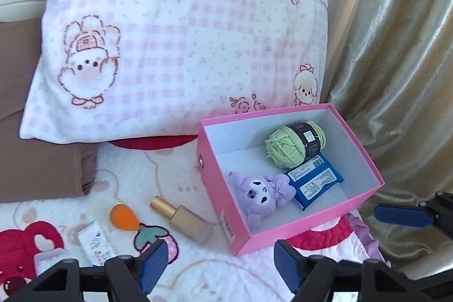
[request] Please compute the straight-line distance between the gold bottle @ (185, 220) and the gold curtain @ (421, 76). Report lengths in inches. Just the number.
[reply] 26.4
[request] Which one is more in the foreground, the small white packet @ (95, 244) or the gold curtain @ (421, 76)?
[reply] small white packet
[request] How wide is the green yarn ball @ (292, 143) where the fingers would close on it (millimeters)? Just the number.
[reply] 80
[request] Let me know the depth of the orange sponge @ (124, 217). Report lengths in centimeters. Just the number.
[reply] 38.2
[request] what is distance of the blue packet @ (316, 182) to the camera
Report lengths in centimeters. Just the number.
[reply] 47.6
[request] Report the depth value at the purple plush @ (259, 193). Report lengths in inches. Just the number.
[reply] 16.8
